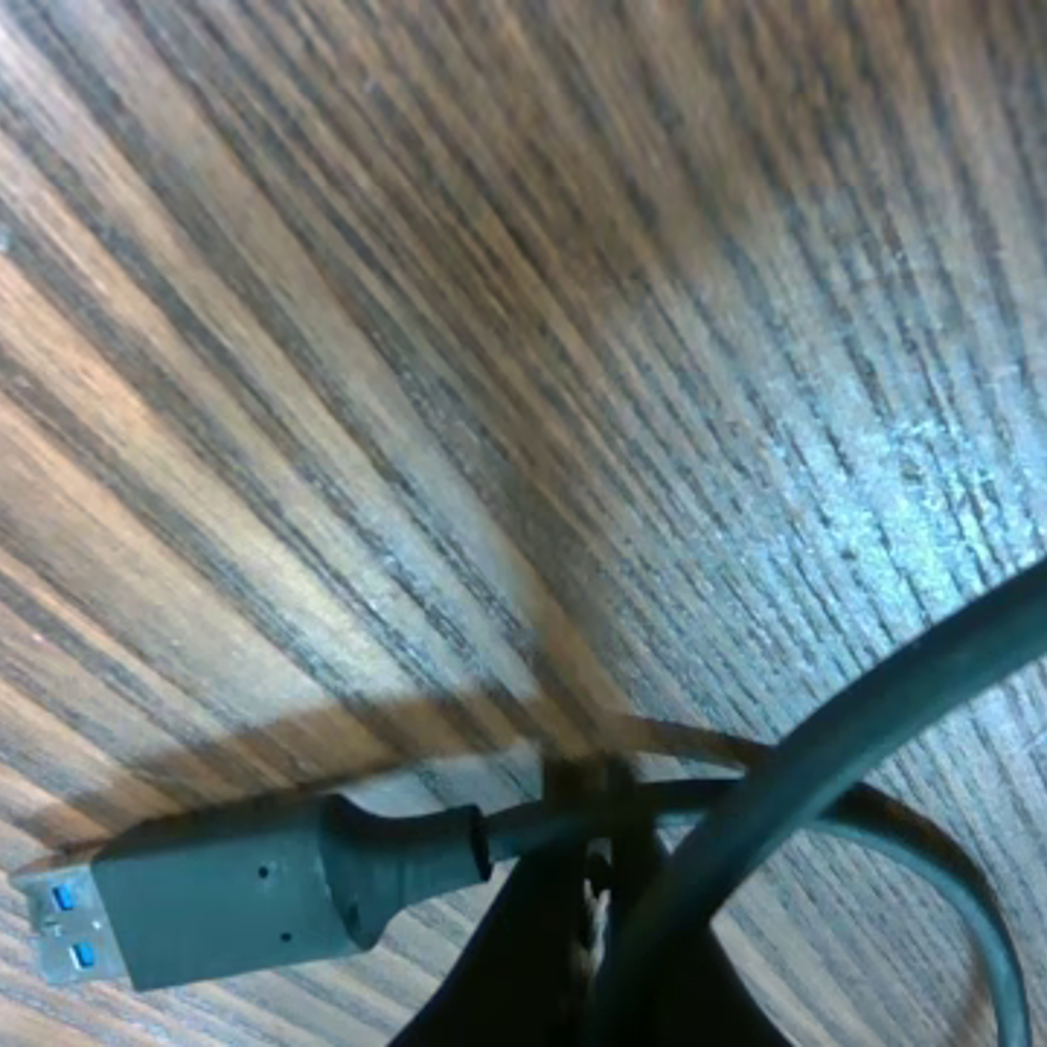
> How wide does the hand have to open to take the black plug at column 260, row 885?
1.6 cm
> What distance is the black plug at column 260, row 885 from the camera at?
8.7 cm
